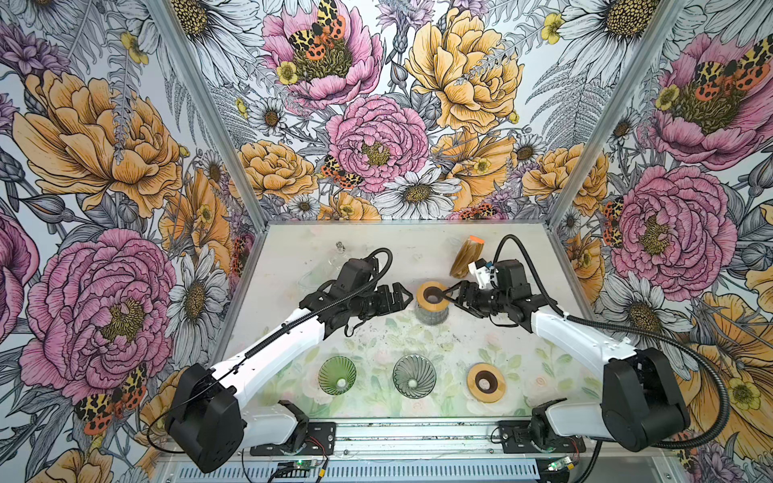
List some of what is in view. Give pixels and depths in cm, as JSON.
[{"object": "grey glass dripper", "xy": [414, 376], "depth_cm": 83.0}, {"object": "green glass dripper", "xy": [337, 374], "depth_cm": 81.8}]
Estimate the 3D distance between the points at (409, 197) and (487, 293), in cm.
57.0
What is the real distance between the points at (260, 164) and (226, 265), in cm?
36.9
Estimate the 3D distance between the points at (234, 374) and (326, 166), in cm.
81.3
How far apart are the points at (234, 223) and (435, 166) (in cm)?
74.4
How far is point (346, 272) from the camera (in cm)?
62.0
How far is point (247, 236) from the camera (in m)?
1.185
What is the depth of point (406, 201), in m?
1.214
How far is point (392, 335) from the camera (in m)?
0.932
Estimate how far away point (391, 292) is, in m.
0.718
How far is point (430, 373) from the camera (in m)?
0.789
